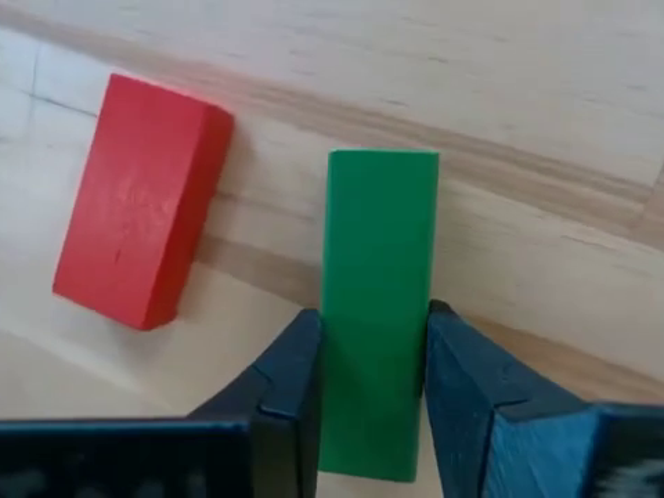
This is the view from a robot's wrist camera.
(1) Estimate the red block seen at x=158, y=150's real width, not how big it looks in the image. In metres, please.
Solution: 0.027 meters
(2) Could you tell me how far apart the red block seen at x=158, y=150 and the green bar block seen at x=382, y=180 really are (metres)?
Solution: 0.048 meters
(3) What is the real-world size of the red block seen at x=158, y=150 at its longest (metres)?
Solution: 0.051 meters
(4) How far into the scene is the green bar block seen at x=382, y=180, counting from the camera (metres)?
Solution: 0.089 meters
